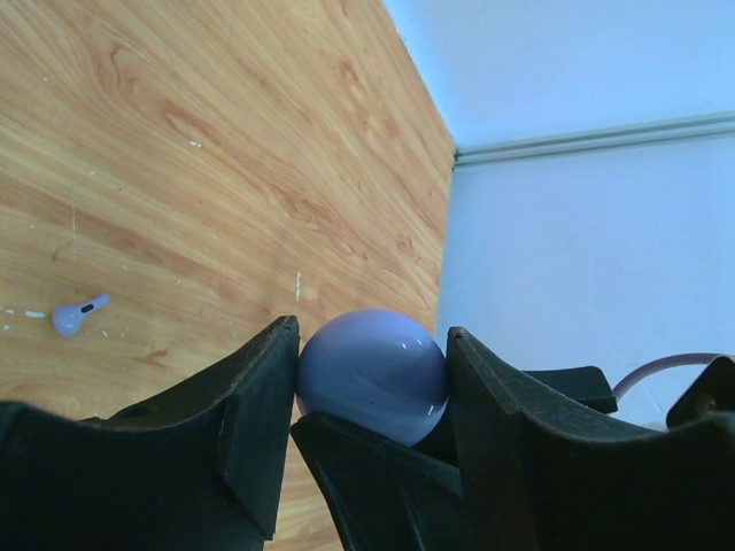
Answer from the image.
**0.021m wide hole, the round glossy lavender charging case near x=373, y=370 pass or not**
no

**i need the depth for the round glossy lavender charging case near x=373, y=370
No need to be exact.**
It's about 0.13m away.

